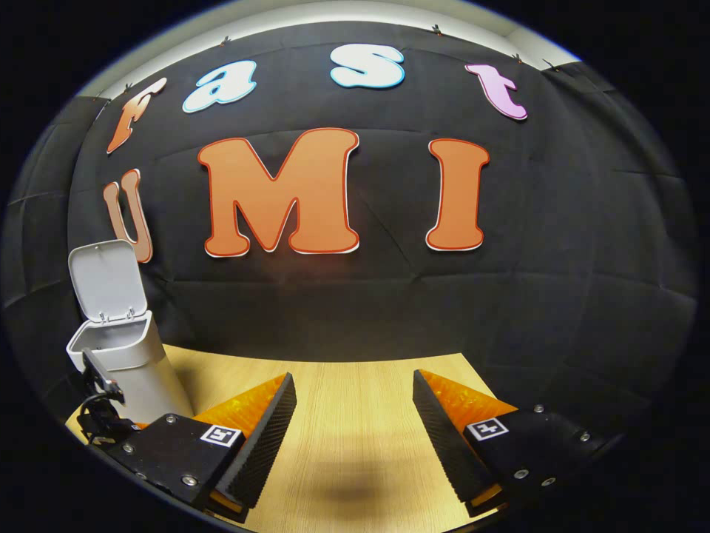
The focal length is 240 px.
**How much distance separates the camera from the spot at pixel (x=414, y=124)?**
About 439 millimetres from the camera.

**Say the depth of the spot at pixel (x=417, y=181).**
479 millimetres.

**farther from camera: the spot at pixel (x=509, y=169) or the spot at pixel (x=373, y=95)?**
The spot at pixel (x=509, y=169) is deeper.

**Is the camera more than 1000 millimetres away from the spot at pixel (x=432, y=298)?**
no

